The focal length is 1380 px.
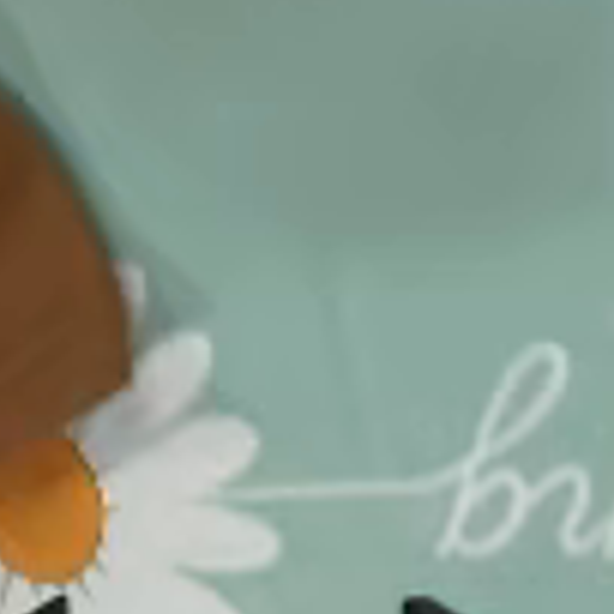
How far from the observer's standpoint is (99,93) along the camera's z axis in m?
0.273

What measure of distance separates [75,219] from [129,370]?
0.032m

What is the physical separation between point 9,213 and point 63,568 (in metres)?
0.081

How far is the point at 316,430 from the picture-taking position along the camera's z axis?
0.265 metres

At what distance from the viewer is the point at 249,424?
27.2 cm

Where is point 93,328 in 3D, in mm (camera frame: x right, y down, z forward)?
(-44, 4, 281)

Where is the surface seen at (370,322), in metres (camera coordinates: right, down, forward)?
(0.011, 0.003, 0.254)

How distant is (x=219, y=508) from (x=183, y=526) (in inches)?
0.43

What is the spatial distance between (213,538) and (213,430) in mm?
23

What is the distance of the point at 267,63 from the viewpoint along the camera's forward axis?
255mm

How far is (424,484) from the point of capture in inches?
10.04

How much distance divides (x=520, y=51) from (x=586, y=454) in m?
0.069

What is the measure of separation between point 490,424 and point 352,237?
4.2cm

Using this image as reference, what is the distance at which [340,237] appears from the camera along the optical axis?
10.00 inches

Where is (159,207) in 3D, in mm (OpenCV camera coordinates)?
(-29, -20, 272)

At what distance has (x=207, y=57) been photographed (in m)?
0.261

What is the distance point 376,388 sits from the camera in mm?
256

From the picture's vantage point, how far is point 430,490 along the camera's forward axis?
0.836 feet
